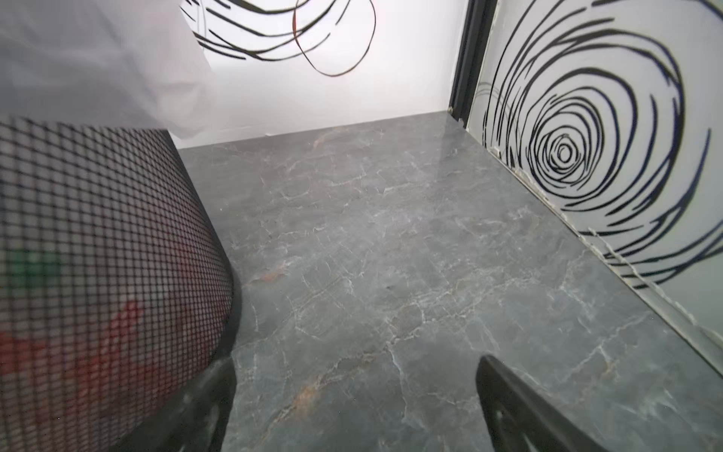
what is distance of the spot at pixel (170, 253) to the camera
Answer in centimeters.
14.4 cm

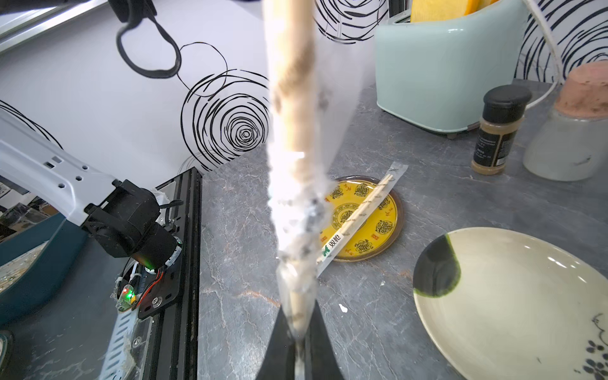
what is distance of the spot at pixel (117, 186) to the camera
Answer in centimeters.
31.8 cm

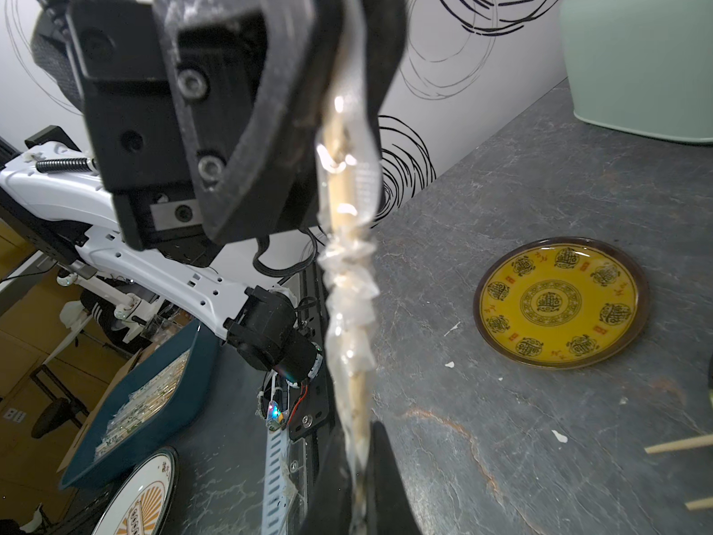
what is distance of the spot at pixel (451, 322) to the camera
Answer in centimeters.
37.8 cm

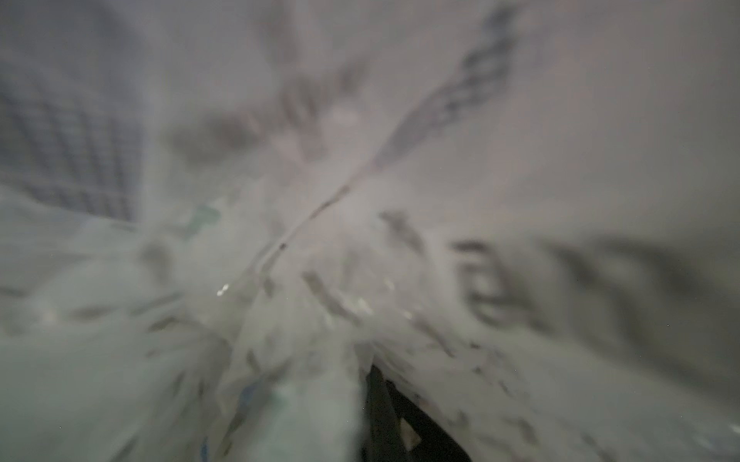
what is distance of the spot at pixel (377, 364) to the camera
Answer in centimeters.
18.2 cm

